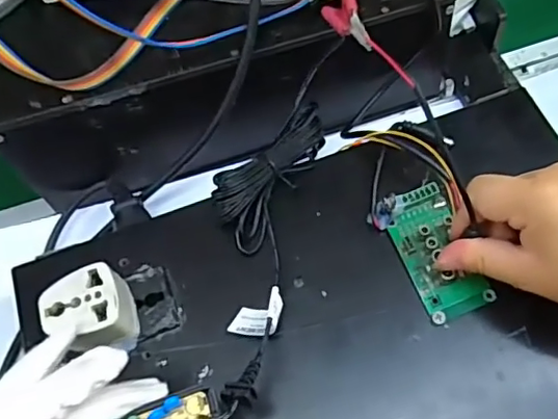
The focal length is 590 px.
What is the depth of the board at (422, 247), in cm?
34.2
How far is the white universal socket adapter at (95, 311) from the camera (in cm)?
30.9
